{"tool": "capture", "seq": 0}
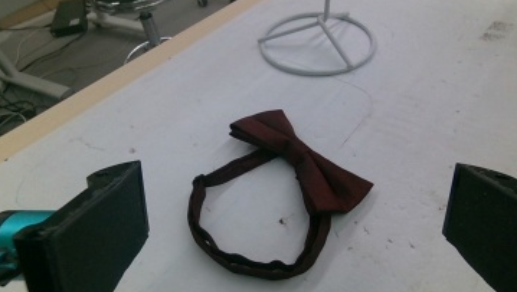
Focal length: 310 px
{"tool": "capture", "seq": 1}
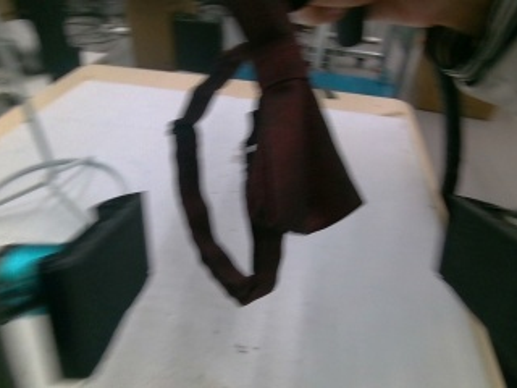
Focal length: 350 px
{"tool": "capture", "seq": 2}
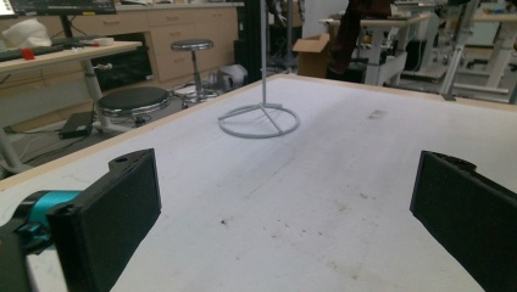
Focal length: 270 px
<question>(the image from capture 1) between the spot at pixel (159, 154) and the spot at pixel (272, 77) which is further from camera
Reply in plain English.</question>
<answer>The spot at pixel (159, 154) lies farther out.</answer>
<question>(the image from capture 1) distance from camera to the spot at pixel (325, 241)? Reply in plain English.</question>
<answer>I'd estimate 0.32 m.</answer>
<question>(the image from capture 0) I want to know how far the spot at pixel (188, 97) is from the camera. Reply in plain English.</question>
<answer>It's 0.34 m away.</answer>
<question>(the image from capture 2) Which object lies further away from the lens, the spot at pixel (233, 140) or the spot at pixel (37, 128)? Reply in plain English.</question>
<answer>The spot at pixel (37, 128) sits farther back.</answer>
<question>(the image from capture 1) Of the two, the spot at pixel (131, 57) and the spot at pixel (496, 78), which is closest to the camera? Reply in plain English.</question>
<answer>The closer one is the spot at pixel (496, 78).</answer>
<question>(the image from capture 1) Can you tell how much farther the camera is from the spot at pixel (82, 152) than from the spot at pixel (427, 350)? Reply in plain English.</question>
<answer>Roughly 0.16 m farther from the camera.</answer>
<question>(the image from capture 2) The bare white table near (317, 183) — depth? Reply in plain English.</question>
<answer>Approximately 0.30 m.</answer>
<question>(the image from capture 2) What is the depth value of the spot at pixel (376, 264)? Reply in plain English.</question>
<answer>About 0.20 m.</answer>
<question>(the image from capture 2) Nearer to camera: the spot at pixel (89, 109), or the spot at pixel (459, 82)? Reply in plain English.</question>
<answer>the spot at pixel (89, 109)</answer>
